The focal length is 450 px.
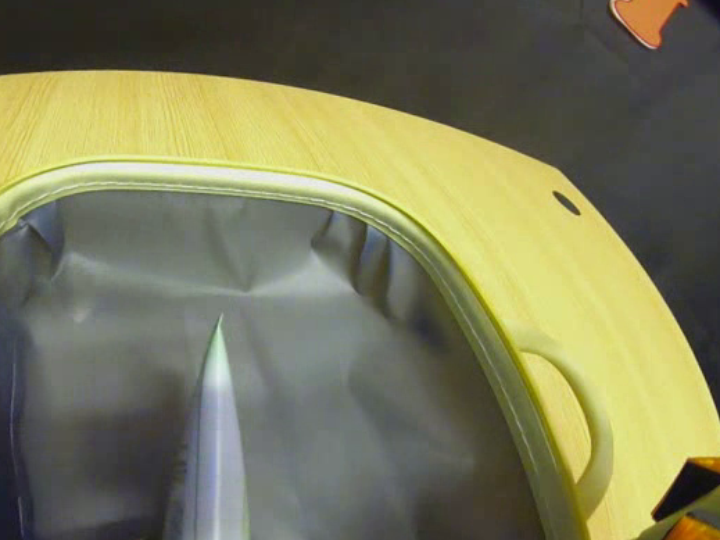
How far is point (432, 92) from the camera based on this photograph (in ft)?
1.94

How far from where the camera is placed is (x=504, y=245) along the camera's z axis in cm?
44.2

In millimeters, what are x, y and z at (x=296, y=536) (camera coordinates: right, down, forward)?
(-19, 127, 154)

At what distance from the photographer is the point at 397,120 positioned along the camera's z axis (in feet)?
1.87

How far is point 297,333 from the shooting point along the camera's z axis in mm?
227

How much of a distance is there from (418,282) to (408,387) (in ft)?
0.20

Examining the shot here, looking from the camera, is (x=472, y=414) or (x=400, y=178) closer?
(x=472, y=414)

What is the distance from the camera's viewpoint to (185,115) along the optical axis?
370 mm

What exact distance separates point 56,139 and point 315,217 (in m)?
0.23

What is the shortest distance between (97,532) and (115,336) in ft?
0.34

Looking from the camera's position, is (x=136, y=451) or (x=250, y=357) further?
(x=250, y=357)

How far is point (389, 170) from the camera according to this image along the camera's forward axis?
0.44 metres

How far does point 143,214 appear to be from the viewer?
0.617ft

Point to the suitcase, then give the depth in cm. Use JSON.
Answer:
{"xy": [457, 311], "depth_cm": 21.6}

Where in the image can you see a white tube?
[214,478]

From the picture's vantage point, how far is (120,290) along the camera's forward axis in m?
0.19

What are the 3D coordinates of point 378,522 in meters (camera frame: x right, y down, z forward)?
(0.017, 0.128, 0.173)

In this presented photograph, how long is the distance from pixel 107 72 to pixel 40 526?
1.629 feet

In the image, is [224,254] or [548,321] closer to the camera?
[224,254]
